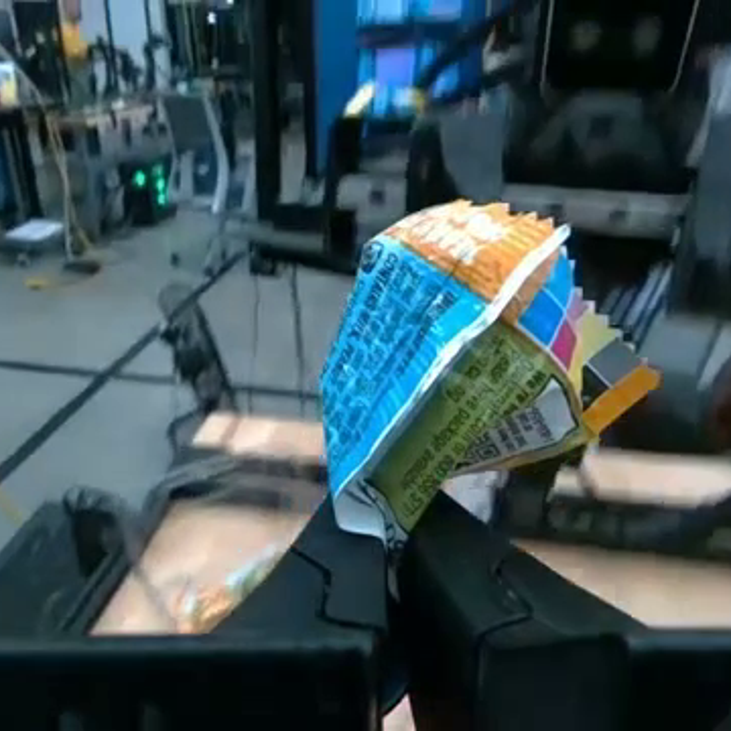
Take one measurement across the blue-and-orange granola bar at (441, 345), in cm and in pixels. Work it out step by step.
True size ≈ 3.3 cm
Edges: (380, 233), (506, 463)
Size in the image = √((506 − 380)² + (463 − 233)²) = 262 px
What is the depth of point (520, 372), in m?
0.073
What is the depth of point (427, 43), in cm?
117.2
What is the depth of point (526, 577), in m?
0.067
